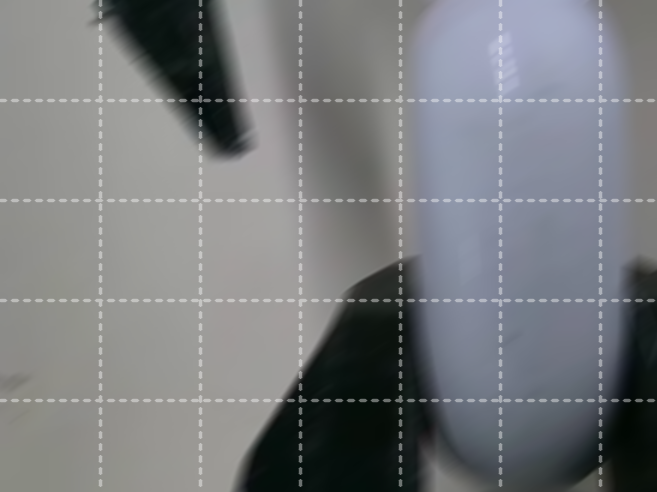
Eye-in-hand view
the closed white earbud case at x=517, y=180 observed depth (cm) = 6.5
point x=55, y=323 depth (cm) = 18.8
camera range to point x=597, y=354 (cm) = 6.8
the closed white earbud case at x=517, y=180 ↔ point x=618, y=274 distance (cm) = 1.4
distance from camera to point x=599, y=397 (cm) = 6.9
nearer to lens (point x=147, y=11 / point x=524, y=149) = point x=524, y=149
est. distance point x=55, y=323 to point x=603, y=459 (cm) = 14.6
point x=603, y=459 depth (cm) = 7.3
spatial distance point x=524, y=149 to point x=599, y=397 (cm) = 2.4
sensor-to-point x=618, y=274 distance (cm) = 6.9
